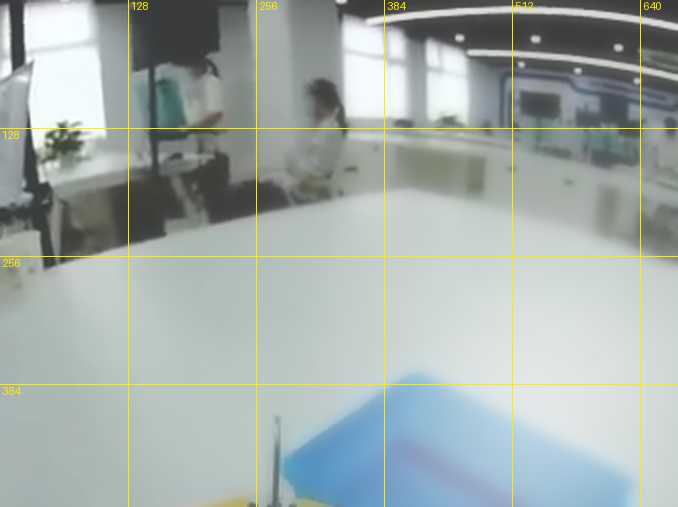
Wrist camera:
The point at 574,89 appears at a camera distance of 5.21 m.
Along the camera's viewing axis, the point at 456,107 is 6.10 m out.
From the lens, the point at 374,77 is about 5.52 m away.
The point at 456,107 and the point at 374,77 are 1.44 m apart.
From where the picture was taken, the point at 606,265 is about 0.66 m away.
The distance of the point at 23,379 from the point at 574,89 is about 6.73 m.
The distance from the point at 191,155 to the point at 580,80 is 5.63 m.
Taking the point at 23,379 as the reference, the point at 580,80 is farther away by 4.81 m.
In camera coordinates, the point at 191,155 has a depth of 2.20 m.
